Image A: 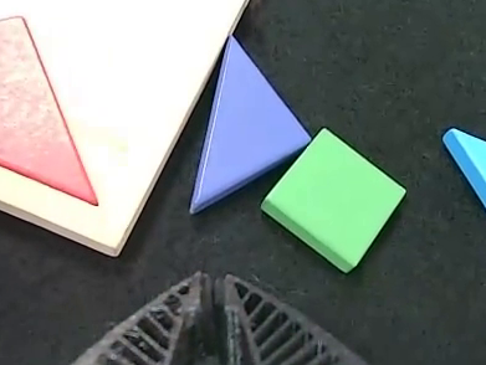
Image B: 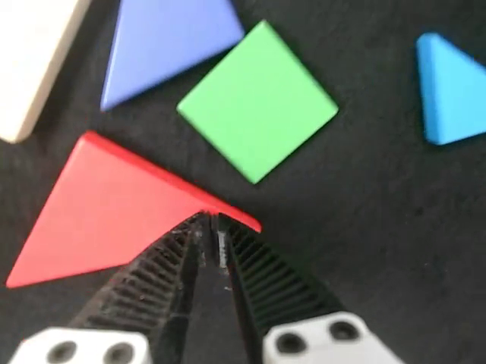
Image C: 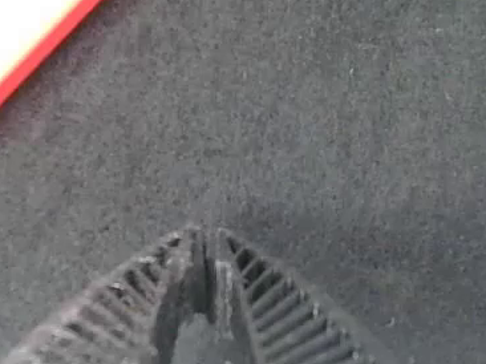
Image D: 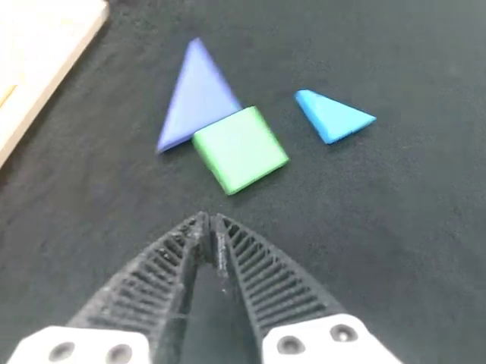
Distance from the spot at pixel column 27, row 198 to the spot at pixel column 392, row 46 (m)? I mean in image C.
0.090 meters
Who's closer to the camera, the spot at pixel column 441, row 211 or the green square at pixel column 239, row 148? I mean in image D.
the green square at pixel column 239, row 148
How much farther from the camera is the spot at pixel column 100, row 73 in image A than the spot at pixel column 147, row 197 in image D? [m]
0.027 meters
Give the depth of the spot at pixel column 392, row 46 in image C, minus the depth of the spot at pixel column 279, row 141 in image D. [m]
-0.051 meters
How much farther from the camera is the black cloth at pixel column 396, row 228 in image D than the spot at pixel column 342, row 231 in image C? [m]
0.054 meters
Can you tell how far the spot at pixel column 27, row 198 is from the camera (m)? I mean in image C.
0.137 meters
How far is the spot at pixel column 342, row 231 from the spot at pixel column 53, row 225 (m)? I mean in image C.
0.065 meters
